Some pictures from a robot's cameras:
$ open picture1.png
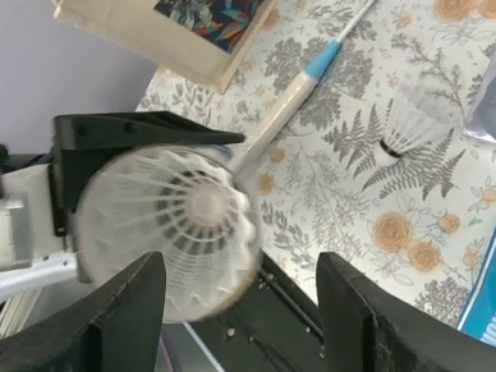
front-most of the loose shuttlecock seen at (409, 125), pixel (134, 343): pixel (134, 343)
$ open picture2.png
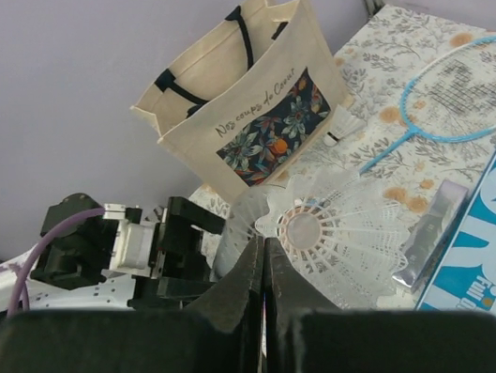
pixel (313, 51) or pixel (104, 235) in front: pixel (104, 235)
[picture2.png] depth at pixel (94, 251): 17 in
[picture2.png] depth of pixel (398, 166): 25 in
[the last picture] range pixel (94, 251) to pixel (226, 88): 17 in
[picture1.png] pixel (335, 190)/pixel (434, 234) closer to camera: pixel (434, 234)
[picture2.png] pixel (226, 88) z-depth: 30 in
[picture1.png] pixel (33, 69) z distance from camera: 29 in
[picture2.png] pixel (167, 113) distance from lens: 28 in
